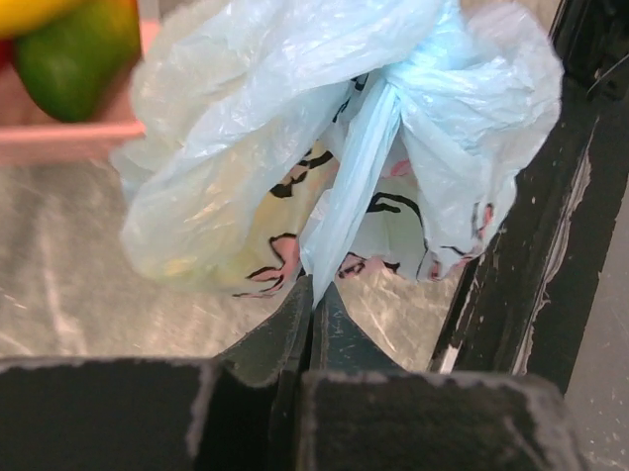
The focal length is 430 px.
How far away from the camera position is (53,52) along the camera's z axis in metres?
0.270

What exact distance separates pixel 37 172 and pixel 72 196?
2.9cm

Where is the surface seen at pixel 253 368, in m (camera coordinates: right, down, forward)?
(-0.010, 0.023, 0.073)

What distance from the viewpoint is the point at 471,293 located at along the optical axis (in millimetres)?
355

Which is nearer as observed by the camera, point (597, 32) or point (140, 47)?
point (140, 47)

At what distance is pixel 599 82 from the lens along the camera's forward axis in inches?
15.13

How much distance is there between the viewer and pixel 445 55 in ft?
0.397

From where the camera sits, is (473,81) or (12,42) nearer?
(473,81)

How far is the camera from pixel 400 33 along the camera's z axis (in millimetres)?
113

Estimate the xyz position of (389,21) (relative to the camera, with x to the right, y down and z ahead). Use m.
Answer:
(0.020, -0.057, 0.113)

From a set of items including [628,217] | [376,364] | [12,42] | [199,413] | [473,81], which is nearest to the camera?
[199,413]

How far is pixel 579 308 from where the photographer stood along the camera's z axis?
367mm

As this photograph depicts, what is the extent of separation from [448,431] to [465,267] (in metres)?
0.349

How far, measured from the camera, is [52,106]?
0.282 m

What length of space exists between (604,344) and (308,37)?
39.5 cm

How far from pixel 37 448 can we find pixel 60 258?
12.52 inches

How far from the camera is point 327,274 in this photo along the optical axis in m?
0.125

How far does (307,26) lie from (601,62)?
0.400 metres

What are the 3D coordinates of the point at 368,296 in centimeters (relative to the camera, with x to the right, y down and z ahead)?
(4.4, 4.9, 34.1)

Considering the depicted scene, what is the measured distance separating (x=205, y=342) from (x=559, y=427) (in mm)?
310

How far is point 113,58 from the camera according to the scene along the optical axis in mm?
291

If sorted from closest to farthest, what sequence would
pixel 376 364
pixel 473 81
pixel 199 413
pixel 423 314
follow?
pixel 199 413 < pixel 376 364 < pixel 473 81 < pixel 423 314

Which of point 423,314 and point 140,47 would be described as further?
point 423,314
